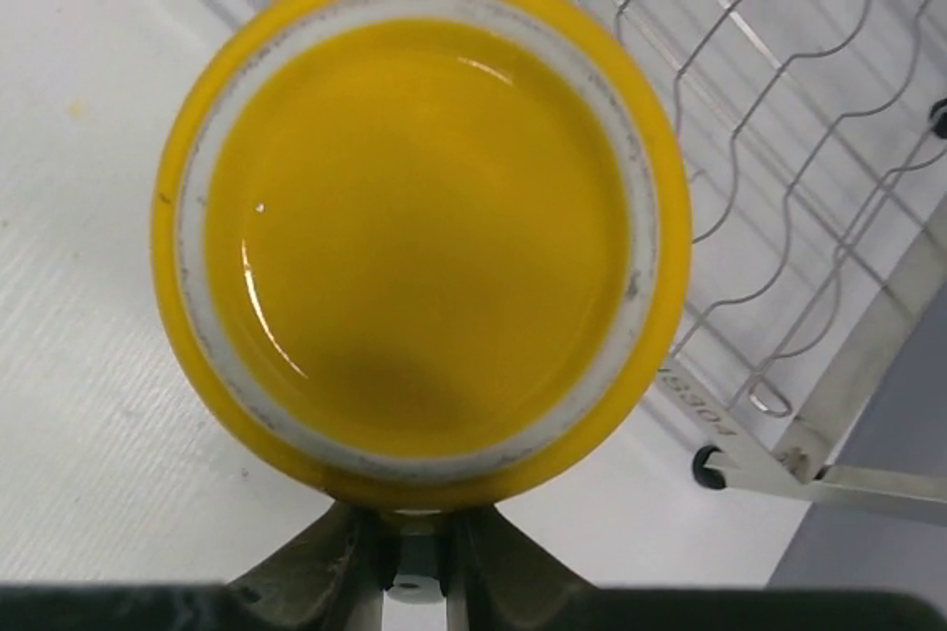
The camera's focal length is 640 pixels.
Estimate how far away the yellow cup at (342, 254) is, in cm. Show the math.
Physical span ≈ 7.6 cm
Edge pixels: (153, 254), (687, 254)
Span in pixels = 687 - 153 = 534 px
Depth = focal length * physical span / span in pixels = 640 * 7.6 / 534 = 9.1 cm
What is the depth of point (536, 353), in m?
0.093
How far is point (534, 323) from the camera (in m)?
0.093
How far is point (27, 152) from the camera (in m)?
0.264
